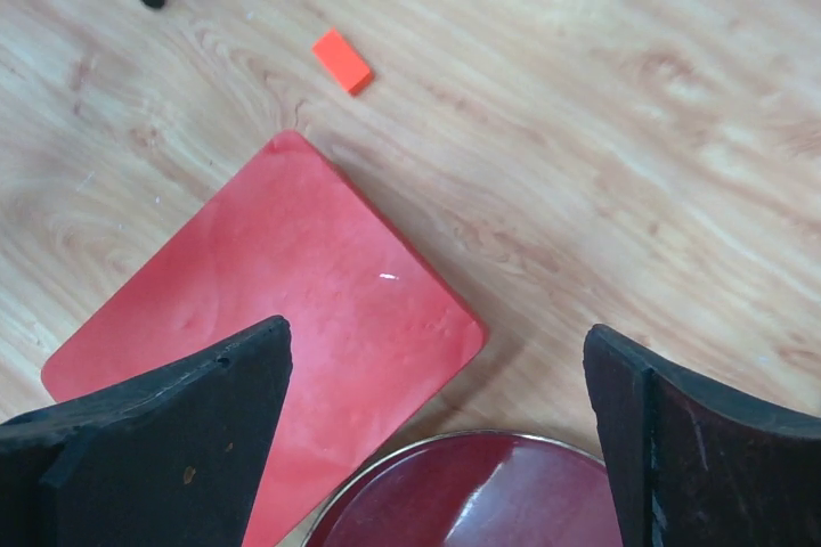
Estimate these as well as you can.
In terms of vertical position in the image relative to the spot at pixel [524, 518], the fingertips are further up.
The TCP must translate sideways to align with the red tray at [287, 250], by 105 mm left.
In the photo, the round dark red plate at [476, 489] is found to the right of the gripper.
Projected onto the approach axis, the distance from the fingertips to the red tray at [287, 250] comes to 134 mm.
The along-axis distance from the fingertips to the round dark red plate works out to 24 mm.
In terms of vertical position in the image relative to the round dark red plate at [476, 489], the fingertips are further up.
